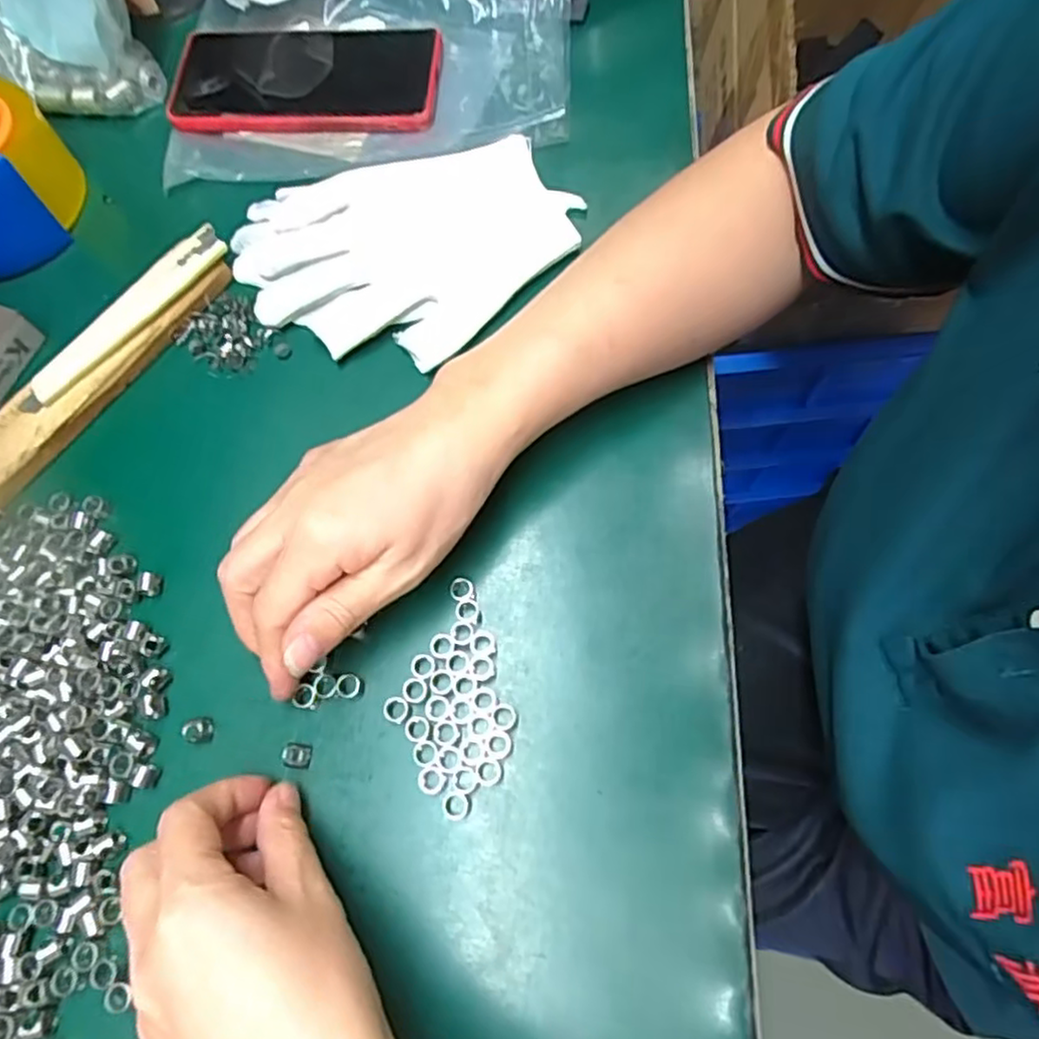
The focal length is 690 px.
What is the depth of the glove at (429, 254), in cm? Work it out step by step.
Edge pixels: (234, 278), (586, 207)
Real size ≈ 19.2 cm
Size in the image = √((586 - 234)² + (278 - 207)²) = 359 px
Depth = focal length · real size / size in the image = 690 · 19.2 / 359 = 36.9 cm
